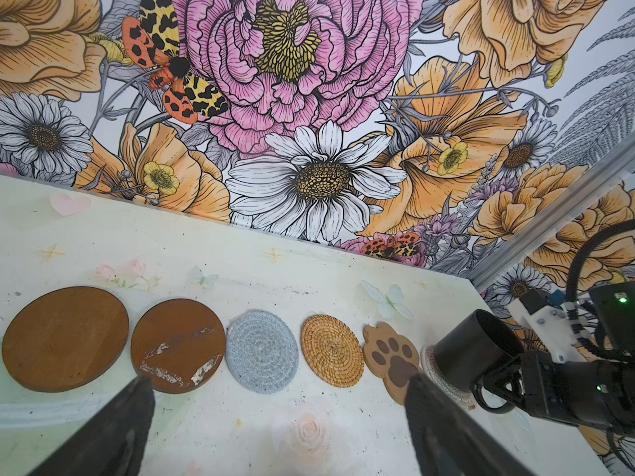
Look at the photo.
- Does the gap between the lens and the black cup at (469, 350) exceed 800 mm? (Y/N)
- N
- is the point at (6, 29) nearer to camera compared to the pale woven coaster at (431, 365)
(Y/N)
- Y
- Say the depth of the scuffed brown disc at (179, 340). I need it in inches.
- approximately 12.8 in
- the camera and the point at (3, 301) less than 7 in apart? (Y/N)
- N
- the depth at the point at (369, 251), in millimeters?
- approximately 710 mm
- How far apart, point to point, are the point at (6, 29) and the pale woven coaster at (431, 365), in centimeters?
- approximately 75.1 cm
